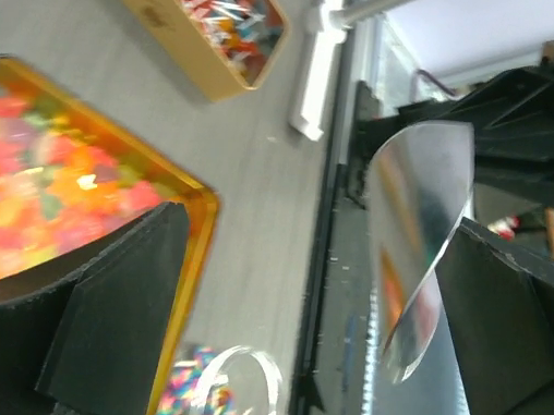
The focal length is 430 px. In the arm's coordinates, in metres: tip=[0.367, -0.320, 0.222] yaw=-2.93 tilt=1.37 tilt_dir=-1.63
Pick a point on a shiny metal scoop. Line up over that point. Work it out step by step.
Shiny metal scoop: at (420, 172)
Where the gripper would land: (46, 257)
Offset right in the picture ≈ 0.018 m
Offset up in the picture ≈ 0.012 m
Picture right, in the arm's axes = (cos(yaw), sin(yaw)) = (cos(-2.93), sin(-2.93)) = (-0.978, -0.210)
Picture up, in the arm's axes = (-sin(yaw), cos(yaw)) = (0.210, -0.978)
Move = offset right × picture right + offset up × picture up = 0.018 × (-0.978, -0.210) + 0.012 × (0.210, -0.978) = (-0.015, -0.016) m
Goal = tip + move = (0.367, -0.320) + (-0.015, -0.016) = (0.352, -0.336) m
Distance to move = √((-0.015)² + (-0.016)²) = 0.022 m
Lined up already (within 0.02 m)? 0.022 ≥ 0.02, so no
